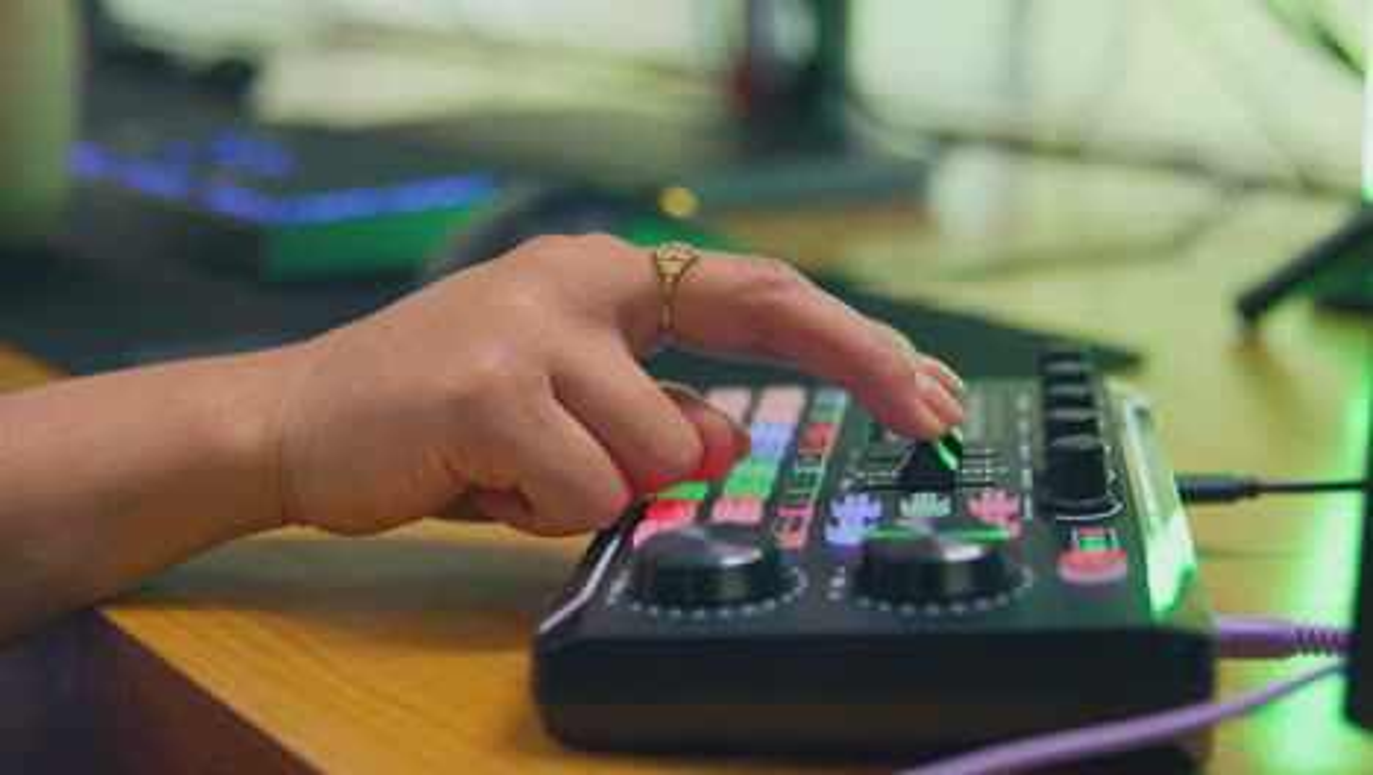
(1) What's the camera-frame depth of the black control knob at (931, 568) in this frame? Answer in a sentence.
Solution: The z-distance from the camera to the black control knob at (931, 568) is 47.6 centimetres.
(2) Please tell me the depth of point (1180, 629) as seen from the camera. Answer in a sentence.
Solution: From where the picture was taken, point (1180, 629) is about 46.1 centimetres away.
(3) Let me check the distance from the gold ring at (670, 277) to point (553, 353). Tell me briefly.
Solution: Straight-line distance, the gold ring at (670, 277) to point (553, 353): 3.8 centimetres.
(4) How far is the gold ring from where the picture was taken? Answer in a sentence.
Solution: In this image, the depth of the gold ring is roughly 56.4 centimetres.
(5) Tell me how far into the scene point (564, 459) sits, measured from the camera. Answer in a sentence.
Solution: Along the camera's viewing axis, point (564, 459) is 53.9 centimetres out.
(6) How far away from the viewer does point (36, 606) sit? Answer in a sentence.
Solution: The z-distance from the camera to point (36, 606) is 55.7 centimetres.
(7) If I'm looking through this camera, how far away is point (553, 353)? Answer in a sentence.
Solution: In this image, the depth of point (553, 353) is roughly 53.9 centimetres.
